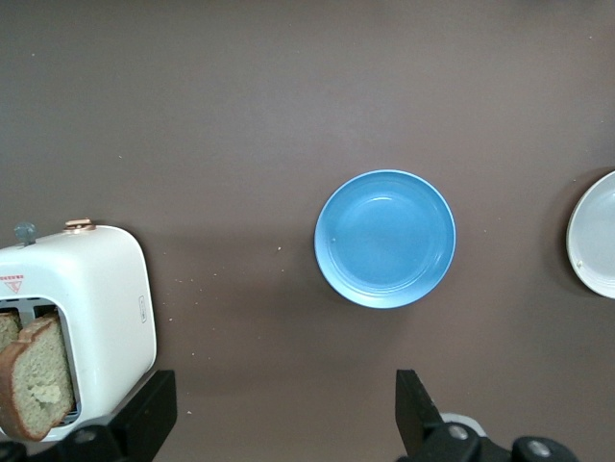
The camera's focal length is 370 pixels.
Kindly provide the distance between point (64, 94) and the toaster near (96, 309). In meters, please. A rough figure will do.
0.31
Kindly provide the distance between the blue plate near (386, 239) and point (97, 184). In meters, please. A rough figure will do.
0.42
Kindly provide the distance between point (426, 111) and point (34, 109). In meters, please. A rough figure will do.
0.54
